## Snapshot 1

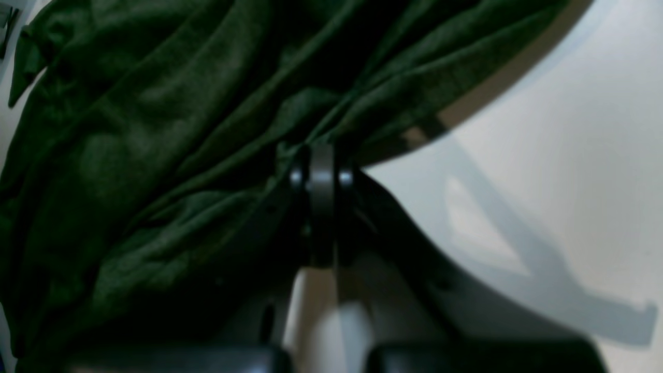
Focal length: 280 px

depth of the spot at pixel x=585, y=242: 9.1 centimetres.
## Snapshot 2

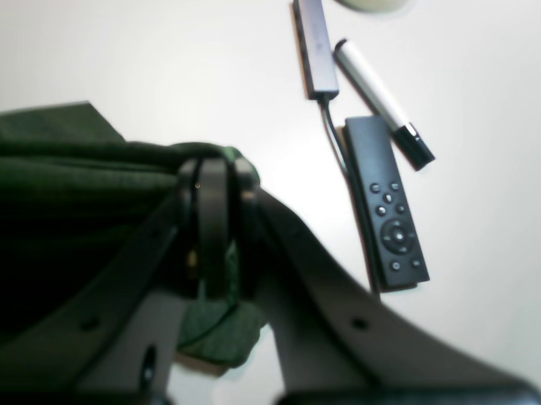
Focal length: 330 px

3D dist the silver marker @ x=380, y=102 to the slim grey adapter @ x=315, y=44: 8.4 centimetres.
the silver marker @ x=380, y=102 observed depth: 33.0 centimetres.
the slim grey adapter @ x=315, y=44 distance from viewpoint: 33.3 centimetres.
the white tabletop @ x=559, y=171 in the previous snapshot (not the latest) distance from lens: 9.5 centimetres.
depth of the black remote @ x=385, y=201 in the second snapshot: 30.0 centimetres.
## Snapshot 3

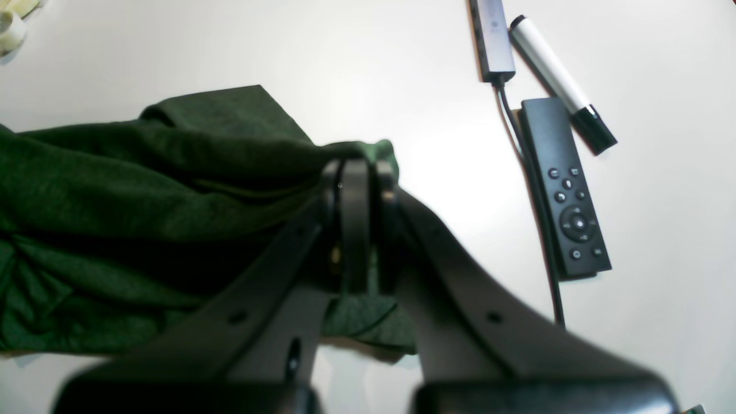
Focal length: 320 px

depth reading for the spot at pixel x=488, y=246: 25.2 centimetres.
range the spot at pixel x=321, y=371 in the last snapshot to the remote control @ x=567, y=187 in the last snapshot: 23.8 centimetres.
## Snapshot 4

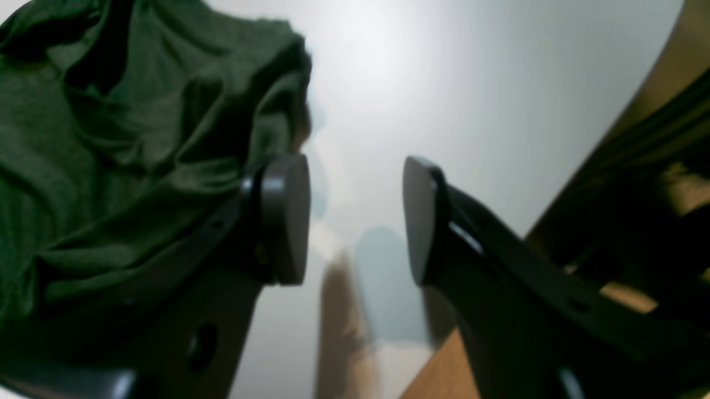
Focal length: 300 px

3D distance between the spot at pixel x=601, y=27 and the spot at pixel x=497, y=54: 5.0 centimetres.
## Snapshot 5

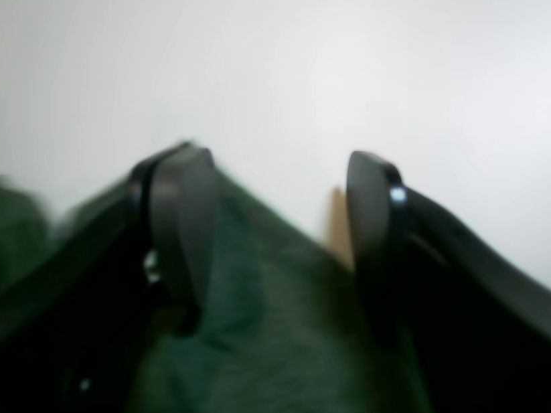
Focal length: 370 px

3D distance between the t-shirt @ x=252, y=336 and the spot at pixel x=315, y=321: 2.0 centimetres.
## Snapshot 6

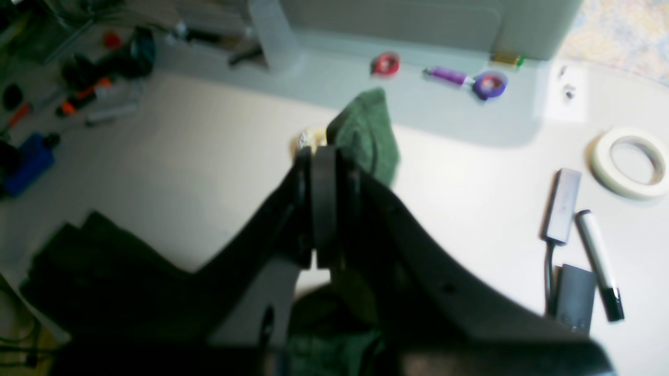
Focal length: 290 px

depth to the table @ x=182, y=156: 57.4 centimetres.
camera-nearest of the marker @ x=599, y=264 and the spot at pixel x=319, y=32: The marker @ x=599, y=264.
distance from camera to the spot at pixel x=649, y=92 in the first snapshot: 8.6 centimetres.
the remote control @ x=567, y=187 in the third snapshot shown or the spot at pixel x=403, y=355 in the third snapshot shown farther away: The remote control @ x=567, y=187 in the third snapshot shown.
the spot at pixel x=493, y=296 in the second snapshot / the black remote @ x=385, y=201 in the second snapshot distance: 12.8 centimetres.
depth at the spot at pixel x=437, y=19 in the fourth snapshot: 16.4 centimetres.
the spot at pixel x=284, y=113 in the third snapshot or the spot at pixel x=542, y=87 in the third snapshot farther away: The spot at pixel x=542, y=87 in the third snapshot.
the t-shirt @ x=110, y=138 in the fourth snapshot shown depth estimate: 17.5 centimetres.
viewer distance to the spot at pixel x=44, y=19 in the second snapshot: 28.0 centimetres.
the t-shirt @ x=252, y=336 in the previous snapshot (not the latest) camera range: 11.0 centimetres.
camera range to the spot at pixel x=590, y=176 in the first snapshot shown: 9.1 centimetres.
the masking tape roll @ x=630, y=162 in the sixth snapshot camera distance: 42.6 centimetres.
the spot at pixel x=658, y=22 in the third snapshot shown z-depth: 32.9 centimetres.
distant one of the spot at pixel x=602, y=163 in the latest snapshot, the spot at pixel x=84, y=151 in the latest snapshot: The spot at pixel x=84, y=151 in the latest snapshot.
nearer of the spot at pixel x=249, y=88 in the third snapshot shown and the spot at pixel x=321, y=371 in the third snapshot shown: The spot at pixel x=321, y=371 in the third snapshot shown.
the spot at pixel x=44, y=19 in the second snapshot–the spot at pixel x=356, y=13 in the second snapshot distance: 31.2 centimetres.
